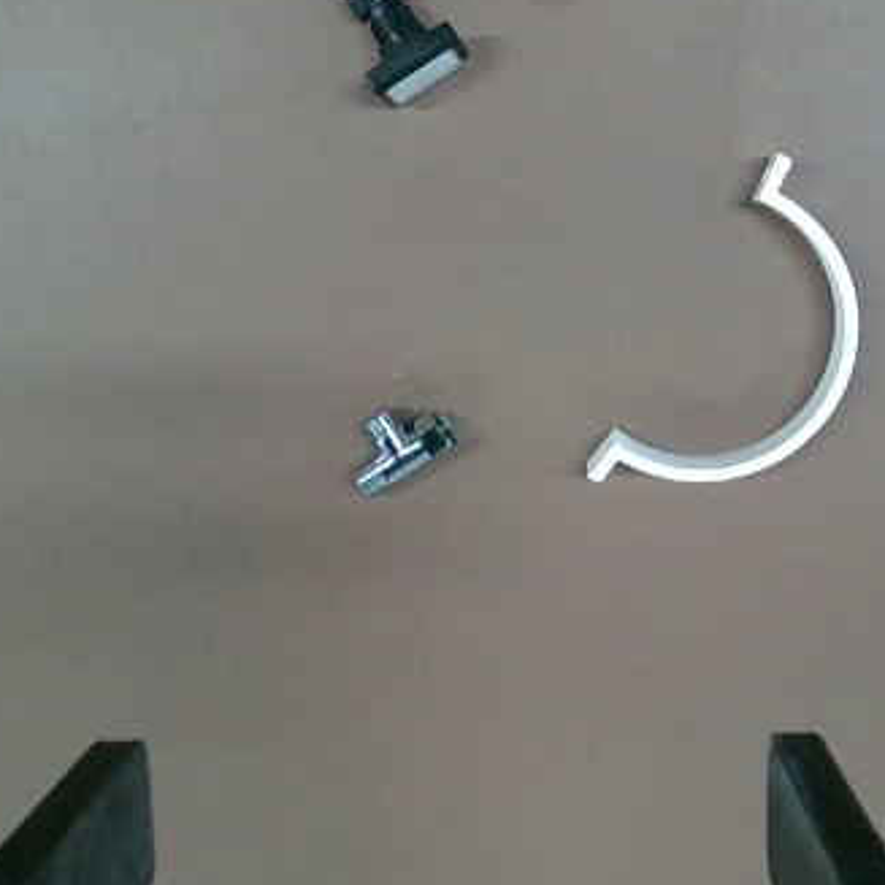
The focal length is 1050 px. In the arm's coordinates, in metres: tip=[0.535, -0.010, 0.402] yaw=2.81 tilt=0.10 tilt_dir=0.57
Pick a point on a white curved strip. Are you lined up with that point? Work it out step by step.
White curved strip: pixel (621, 447)
Going straight down, the gripper lands at: (561, 351)
Gap right in the picture ≈ 0.031 m
Gap up in the picture ≈ -0.050 m
Picture right, in the arm's axes = (cos(yaw), sin(yaw)) = (cos(2.81), sin(2.81)) = (-0.946, 0.326)
Picture up, in the arm's axes = (-sin(yaw), cos(yaw)) = (-0.326, -0.946)
Move = gap right × picture right + gap up × picture up = 0.031 × (-0.946, 0.326) + (-0.050) × (-0.326, -0.946) = (-0.013, 0.057) m
Target = tip + move = (0.535, -0.010) + (-0.013, 0.057) = (0.522, 0.047) m
Distance to move = √((-0.013)² + 0.057²) = 0.058 m
Lined up (within 0.02 m)? 0.058 ≥ 0.02, so no
